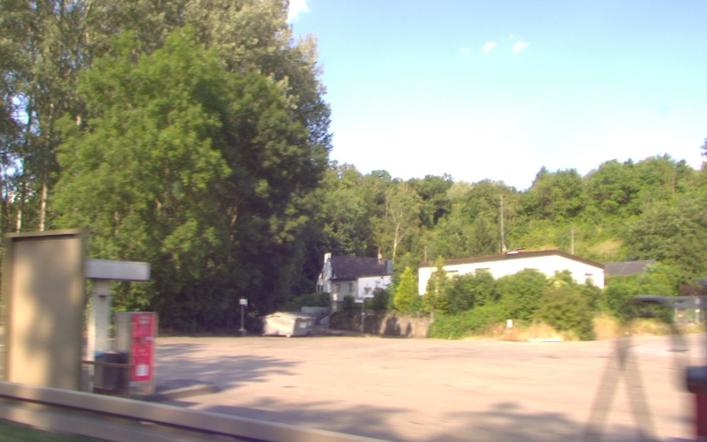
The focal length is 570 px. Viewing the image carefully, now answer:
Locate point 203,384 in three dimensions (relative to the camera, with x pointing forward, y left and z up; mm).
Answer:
(11099, 3048, -3180)

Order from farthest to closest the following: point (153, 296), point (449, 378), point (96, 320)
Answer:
1. point (153, 296)
2. point (449, 378)
3. point (96, 320)

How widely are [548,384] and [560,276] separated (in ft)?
130

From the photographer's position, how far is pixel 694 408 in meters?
11.6

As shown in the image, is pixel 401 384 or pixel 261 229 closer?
pixel 401 384

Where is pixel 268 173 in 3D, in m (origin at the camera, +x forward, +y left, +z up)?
(35.34, 5.31, 2.81)

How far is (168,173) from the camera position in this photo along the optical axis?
2940cm

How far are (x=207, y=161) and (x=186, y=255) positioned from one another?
4872 millimetres

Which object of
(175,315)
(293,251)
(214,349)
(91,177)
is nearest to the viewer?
(214,349)

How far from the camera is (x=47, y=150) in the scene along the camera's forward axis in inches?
1351

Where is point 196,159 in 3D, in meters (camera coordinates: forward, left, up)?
(26.13, 7.29, 2.74)

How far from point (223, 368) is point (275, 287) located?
67.2 feet

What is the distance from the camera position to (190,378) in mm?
13280

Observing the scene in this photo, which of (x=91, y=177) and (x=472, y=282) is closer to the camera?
(x=91, y=177)

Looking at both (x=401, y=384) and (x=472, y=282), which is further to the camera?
(x=472, y=282)

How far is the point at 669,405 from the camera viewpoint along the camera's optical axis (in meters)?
11.8

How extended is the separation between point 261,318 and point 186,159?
11095 millimetres

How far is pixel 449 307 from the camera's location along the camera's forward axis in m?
47.1

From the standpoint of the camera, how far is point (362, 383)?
13.3m

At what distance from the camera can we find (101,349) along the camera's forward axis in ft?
31.9

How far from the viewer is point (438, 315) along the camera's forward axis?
49492mm

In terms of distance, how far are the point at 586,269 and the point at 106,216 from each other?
2189 inches

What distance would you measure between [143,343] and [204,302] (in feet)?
72.0
